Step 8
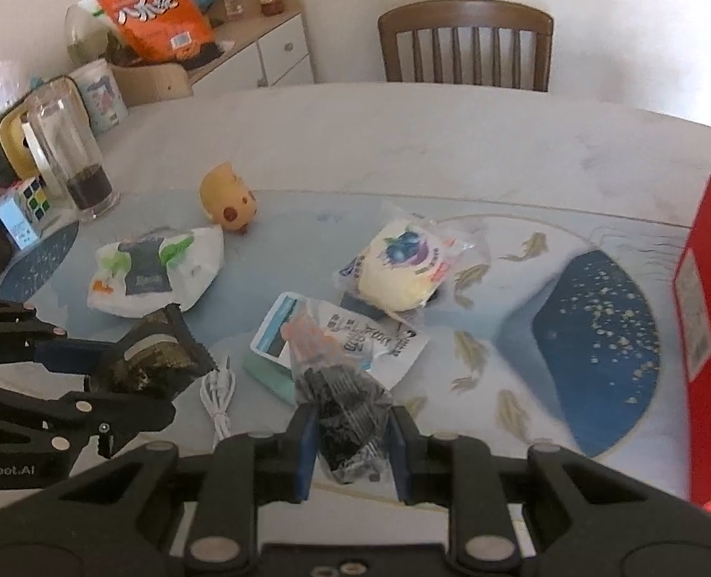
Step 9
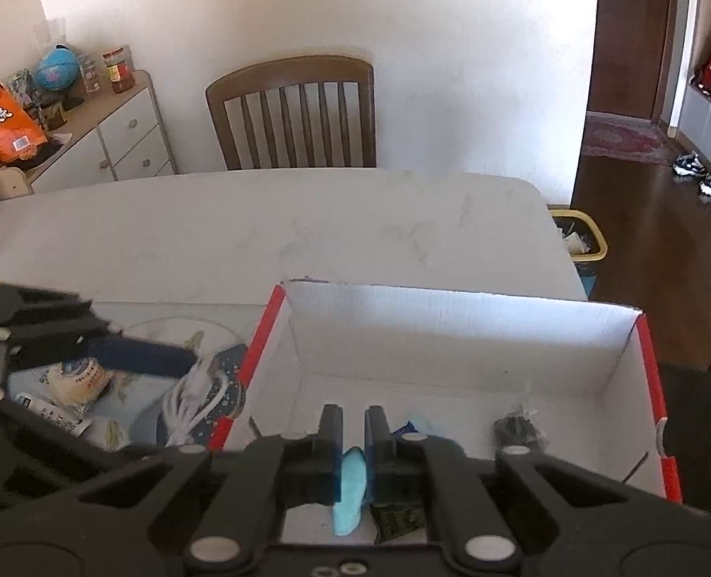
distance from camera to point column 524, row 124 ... 119.1 cm.
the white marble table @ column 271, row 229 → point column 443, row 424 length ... 33.5 cm.
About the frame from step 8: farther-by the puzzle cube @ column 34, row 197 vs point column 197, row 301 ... 14.5 cm.
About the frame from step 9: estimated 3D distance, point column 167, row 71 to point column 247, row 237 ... 93.8 cm.
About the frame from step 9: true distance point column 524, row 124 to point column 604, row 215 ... 82.4 cm.
